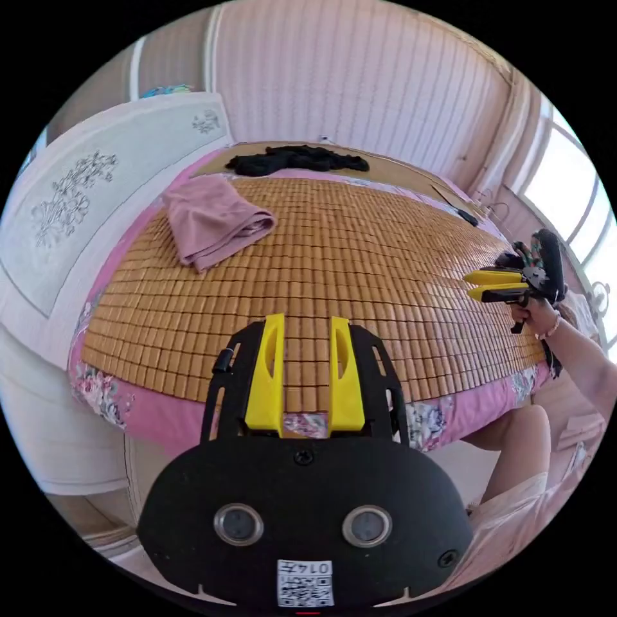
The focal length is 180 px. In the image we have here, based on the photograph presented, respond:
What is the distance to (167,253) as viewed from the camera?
1.132ft

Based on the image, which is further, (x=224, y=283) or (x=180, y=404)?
(x=224, y=283)

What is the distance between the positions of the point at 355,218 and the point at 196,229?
0.422 meters

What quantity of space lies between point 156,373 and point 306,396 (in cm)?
25.0

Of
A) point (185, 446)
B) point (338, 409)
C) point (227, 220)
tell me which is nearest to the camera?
point (338, 409)

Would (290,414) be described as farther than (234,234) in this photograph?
No

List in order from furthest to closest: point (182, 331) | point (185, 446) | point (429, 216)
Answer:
point (429, 216), point (182, 331), point (185, 446)

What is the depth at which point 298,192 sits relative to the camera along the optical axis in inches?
20.68

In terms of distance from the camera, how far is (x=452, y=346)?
0.295m

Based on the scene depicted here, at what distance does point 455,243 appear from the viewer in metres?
0.514

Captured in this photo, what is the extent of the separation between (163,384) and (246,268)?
260mm

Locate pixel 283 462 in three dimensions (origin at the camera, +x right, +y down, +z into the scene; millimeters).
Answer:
(-9, 45, 44)

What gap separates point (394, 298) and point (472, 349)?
0.218 meters

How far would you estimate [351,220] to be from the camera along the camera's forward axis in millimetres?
463

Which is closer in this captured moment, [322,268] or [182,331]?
[182,331]

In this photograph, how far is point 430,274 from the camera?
397mm

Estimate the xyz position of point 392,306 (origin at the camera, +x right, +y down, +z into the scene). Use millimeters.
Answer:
(156, -16, 328)

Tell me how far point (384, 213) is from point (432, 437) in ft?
2.052

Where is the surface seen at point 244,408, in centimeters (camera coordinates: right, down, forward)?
(-2.7, 3.7, 6.4)

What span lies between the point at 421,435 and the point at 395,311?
229 millimetres

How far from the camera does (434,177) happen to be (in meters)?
1.053

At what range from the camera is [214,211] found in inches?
14.11

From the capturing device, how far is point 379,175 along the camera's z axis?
0.770m
